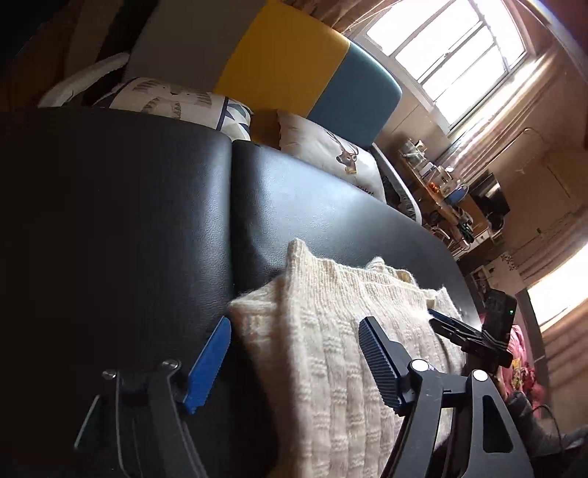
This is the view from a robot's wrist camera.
Between point [389, 146] and the cluttered shelf at pixel [441, 188], how far is it in mm? Tell me briefly. Answer: roughly 503 mm
Give me the depth of point [195, 267]. I need it in mm. Answer in a sentence. Answer: It's 183 mm away.
Does the cluttered shelf at pixel [441, 188] sit beyond the 2100 mm mark from the camera? Answer: No.
How far is point [441, 302] from me, looking through this camera in mm? Answer in a sentence. Answer: The depth is 359 mm.
how far away is point [389, 146] from the camera in this shot
I need it in mm. Answer in a sentence. Answer: Its depth is about 1278 mm.
Estimate the camera's range to point [160, 157]. I need it in mm. Answer in a sentence. Answer: It's 223 mm away.
Camera-to-point [310, 428] range in mm? Tell me briefly. Answer: Looks like 111 mm.
How far from the camera would you say point [361, 205] is in mm? Answer in a sentence. Answer: It's about 437 mm away.
